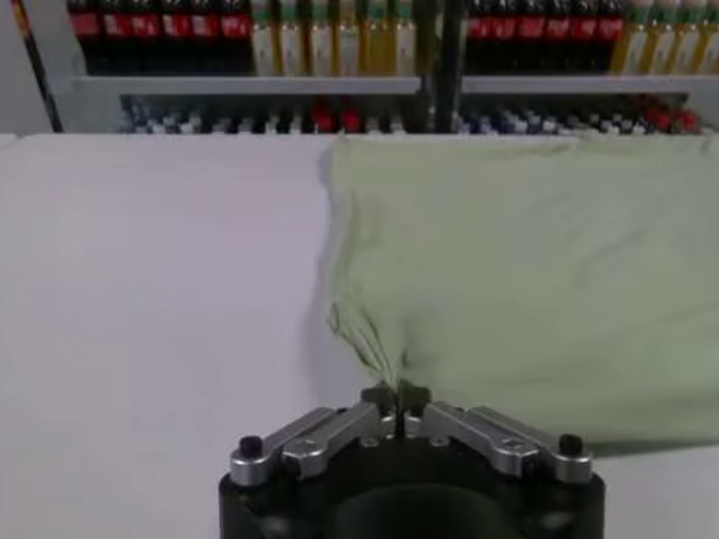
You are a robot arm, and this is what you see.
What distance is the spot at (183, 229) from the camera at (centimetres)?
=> The depth is 43.4 cm.
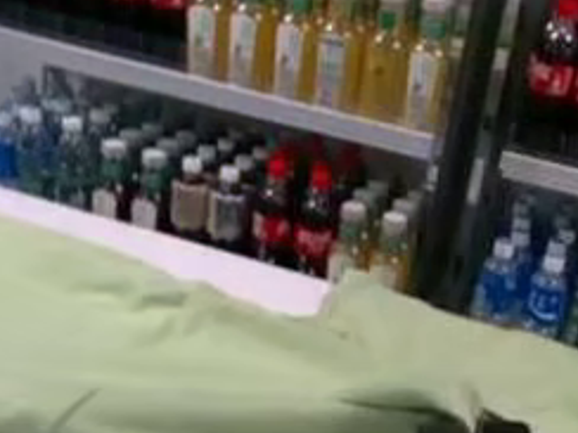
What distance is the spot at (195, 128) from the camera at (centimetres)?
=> The depth is 157.7 cm.
